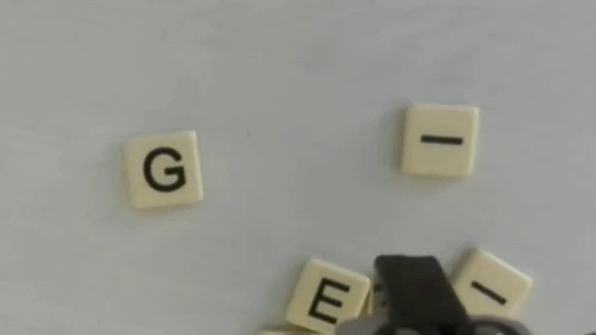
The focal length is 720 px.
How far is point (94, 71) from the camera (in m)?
0.186
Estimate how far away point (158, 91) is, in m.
0.187
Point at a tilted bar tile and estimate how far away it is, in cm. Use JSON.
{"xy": [492, 284], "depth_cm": 19.4}
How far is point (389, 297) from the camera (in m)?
0.148
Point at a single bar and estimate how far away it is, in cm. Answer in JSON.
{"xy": [441, 140], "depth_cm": 18.8}
